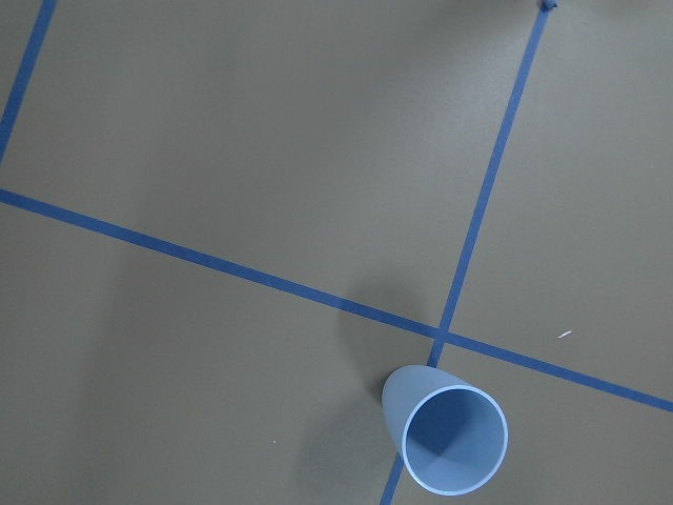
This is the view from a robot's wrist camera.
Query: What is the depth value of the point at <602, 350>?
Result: 18.7 in
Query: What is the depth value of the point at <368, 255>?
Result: 17.1 in
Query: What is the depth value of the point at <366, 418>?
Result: 17.3 in
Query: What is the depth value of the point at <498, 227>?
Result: 17.9 in
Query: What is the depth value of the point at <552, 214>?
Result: 18.2 in
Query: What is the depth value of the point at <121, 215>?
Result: 15.7 in
